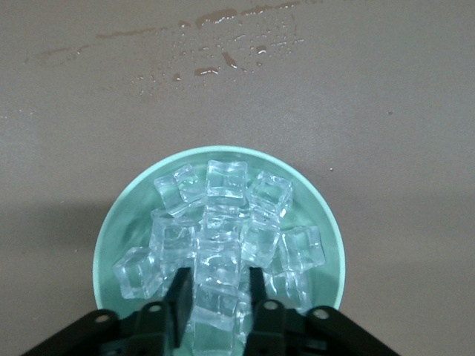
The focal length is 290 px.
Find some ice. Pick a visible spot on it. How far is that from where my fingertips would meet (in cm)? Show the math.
Where the fingertips would meet: pixel (220, 283), depth ~ 16.4 cm
Ice: pixel (137, 274), depth ~ 16.1 cm
Ahead = object depth - fingertip depth = 16.1 - 16.4 = -0.3 cm
Right of the fingertips ~ -4.6 cm
Down from the fingertips ~ -0.6 cm
Total distance = sqrt(ahead**2 + right**2 + down**2) = sqrt((-0.3)**2 + (-4.6)**2 + (-0.6)**2) = 4.6 cm
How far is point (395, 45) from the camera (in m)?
0.209
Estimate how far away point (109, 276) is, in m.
0.155
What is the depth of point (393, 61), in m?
0.209
